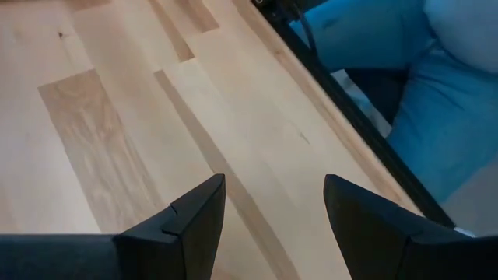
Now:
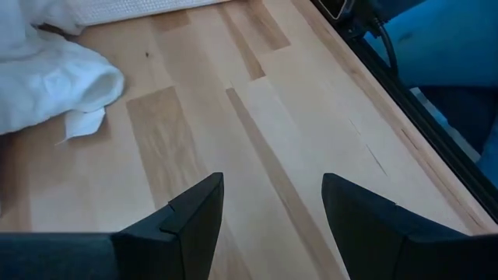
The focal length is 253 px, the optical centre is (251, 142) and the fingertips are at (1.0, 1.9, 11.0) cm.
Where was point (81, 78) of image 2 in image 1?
out of view
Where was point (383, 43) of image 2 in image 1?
[303, 26]
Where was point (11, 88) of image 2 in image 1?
out of view
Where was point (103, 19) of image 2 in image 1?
out of view
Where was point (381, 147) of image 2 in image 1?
[305, 122]
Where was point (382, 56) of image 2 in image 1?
[303, 39]
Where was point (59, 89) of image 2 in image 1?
out of view
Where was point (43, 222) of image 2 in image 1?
out of view
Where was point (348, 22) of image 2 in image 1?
[272, 6]
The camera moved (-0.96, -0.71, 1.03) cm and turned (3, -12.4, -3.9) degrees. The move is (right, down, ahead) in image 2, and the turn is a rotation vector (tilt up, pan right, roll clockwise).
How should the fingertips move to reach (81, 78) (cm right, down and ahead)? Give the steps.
Match in image 1: out of view, so can't triangulate
Depth by eye ~ 21.1 cm
Right of the camera ~ -14.4 cm
Down from the camera ~ -5.4 cm
From the fingertips = (right, down, depth) - fingertips = (-14.4, -5.4, 21.1) - (1.0, 1.9, 11.0) = (-15.4, -7.3, 10.1) cm
Is that point where the fingertips would close? no
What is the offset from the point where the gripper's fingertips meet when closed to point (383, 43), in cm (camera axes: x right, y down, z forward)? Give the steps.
Match in image 1: (303, 26)
Lens distortion: small, but the parallax is too slight for a reliable depth
Depth by eye ~ 25.0 cm
Right of the camera ~ 13.2 cm
Down from the camera ~ -9.9 cm
From the fingertips = (right, down, depth) - fingertips = (13.2, -9.9, 25.0) - (1.0, 1.9, 11.0) = (12.2, -11.8, 14.0) cm
Is that point where the fingertips would close? no
